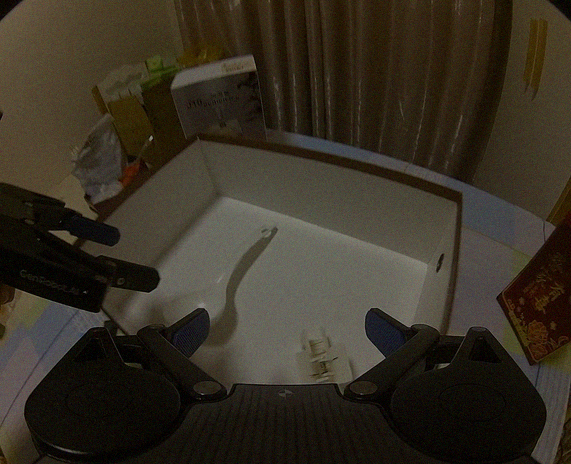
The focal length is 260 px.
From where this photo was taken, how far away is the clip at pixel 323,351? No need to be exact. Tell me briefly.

0.22m from the camera.

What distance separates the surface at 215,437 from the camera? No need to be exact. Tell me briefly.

About 0.04m from the camera.

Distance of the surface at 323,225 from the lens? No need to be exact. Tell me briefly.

Around 0.35m.

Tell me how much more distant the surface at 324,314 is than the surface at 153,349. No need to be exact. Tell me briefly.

by 0.21m

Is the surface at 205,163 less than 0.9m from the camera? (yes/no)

Yes

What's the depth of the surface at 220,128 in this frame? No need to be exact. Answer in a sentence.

It's 0.39m away.

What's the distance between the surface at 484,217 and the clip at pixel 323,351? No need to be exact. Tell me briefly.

0.34m or so.

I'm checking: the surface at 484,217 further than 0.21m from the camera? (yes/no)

Yes

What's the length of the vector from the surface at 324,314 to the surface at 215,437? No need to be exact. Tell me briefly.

Around 0.25m.

